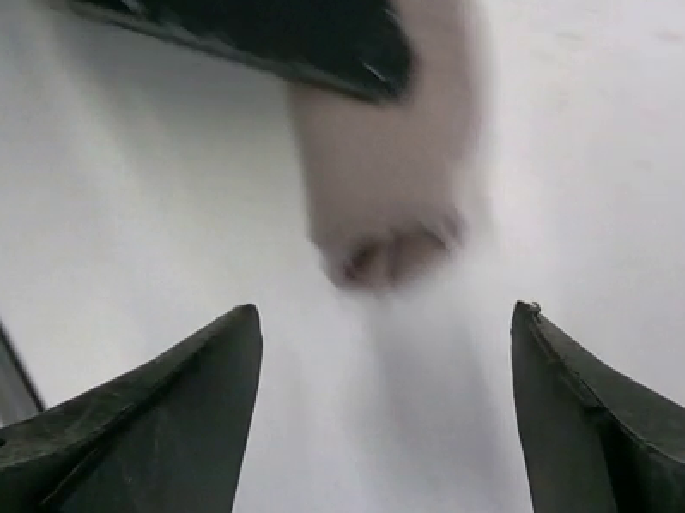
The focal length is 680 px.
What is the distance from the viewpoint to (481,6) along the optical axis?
20.1cm

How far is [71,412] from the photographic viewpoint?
3.62 inches

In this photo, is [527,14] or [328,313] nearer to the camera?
[527,14]

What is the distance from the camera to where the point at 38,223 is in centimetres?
22.8

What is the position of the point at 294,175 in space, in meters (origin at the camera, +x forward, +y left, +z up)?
(0.219, 0.015, 0.026)

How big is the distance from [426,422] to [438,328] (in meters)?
0.037

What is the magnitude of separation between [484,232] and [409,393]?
6.4cm

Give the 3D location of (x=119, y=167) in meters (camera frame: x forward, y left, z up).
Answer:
(0.221, 0.070, 0.029)

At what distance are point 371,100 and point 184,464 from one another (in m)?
0.116

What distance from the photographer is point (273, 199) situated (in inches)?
8.73

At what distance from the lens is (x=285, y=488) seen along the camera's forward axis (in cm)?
25.4

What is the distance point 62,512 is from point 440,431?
190 millimetres

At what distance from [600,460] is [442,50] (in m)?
0.151

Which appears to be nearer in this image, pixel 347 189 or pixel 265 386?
pixel 347 189

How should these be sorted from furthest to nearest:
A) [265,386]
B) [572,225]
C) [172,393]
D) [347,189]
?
[265,386] > [572,225] > [347,189] > [172,393]

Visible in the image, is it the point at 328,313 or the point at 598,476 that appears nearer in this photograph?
the point at 598,476

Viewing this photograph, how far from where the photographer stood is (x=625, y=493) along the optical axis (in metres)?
0.067

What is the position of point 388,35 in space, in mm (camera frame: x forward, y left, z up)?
(178, -13, 59)

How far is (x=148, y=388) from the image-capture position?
0.326ft

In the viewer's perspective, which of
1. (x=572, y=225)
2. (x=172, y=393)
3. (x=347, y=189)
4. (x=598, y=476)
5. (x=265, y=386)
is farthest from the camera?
(x=265, y=386)

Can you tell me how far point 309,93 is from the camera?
0.629ft

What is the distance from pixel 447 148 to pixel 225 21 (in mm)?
81

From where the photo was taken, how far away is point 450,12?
0.200 m
